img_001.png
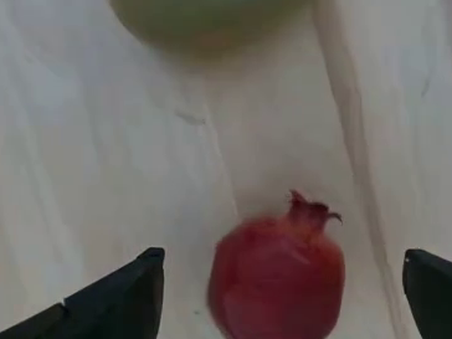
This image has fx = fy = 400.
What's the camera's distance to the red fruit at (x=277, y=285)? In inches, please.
It's 4.6 inches away.
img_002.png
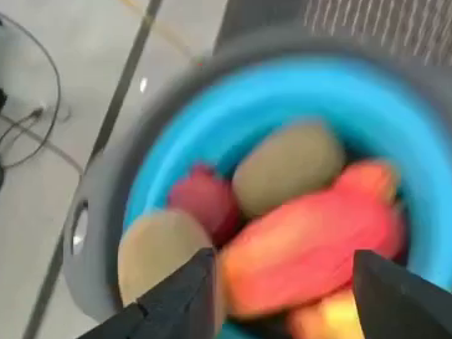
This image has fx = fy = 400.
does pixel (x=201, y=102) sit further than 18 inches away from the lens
no
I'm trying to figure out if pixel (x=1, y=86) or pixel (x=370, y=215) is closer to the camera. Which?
Pixel (x=370, y=215) is closer.
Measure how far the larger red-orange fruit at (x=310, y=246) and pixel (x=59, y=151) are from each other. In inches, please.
Approximately 75.0 inches.
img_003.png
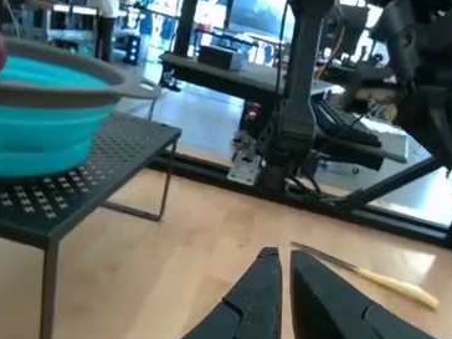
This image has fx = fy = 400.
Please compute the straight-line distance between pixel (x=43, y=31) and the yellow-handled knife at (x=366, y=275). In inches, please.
About 196.6 inches.
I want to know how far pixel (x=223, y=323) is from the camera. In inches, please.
I'd estimate 2.6 inches.
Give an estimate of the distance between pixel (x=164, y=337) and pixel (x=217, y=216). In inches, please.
Around 11.0 inches, point to point.
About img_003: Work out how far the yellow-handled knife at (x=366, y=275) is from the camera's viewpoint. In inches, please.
About 21.7 inches from the camera.
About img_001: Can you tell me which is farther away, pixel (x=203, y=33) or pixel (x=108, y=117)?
pixel (x=108, y=117)
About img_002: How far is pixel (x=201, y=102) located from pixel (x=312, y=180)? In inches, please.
3.3 inches
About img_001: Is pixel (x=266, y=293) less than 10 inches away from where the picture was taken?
yes
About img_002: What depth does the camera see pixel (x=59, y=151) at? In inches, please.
It's 75.3 inches away.
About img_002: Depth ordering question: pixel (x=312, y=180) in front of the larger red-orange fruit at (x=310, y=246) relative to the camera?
no
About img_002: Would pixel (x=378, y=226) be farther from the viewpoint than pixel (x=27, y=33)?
no
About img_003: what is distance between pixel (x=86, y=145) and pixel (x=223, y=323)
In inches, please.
Roughly 11.5 inches in a straight line.
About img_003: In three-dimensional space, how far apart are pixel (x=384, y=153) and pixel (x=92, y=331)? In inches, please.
I get 36.0 inches.
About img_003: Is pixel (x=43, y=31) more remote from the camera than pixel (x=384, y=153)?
yes
